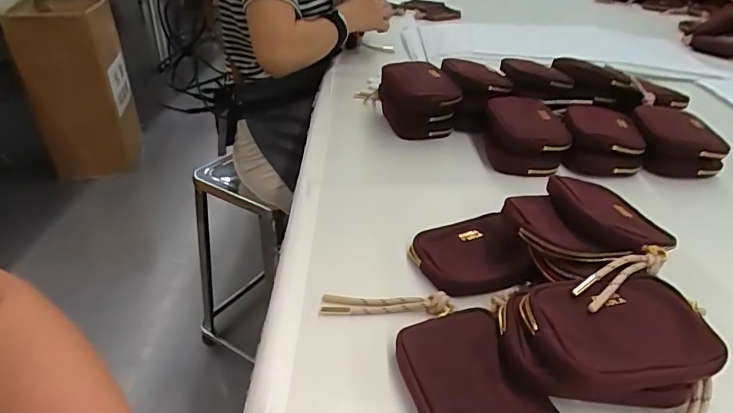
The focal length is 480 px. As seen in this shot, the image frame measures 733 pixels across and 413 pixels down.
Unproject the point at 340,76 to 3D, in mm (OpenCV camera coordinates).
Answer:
(-48, -239, 881)

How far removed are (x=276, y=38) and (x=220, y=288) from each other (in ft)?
3.714

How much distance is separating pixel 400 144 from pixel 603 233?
0.320 m

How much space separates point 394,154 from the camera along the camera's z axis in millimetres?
648

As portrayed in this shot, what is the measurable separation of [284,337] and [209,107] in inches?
25.51

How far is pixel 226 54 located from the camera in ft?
3.112

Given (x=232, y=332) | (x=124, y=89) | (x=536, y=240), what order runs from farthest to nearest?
(x=124, y=89) → (x=232, y=332) → (x=536, y=240)

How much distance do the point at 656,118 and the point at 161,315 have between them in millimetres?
1417

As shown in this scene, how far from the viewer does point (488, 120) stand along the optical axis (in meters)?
0.655

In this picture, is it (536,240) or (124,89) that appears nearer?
(536,240)

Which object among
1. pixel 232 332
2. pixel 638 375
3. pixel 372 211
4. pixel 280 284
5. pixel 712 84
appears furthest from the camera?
pixel 232 332

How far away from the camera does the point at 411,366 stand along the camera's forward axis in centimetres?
32.7

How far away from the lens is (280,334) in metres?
0.381

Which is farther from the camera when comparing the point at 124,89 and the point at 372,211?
the point at 124,89

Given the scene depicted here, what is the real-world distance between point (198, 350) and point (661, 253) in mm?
1348

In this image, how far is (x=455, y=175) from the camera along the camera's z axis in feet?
1.950

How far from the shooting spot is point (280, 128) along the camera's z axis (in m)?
0.949

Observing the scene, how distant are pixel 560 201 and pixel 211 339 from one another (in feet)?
4.052

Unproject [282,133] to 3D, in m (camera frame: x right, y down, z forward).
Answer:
(-0.169, -0.146, 0.955)

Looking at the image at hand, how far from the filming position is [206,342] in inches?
56.09

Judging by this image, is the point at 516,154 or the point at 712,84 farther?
the point at 712,84

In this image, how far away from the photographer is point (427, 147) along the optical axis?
2.171ft

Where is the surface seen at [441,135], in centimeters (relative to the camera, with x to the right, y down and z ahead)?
(10.6, -10.1, 67.3)
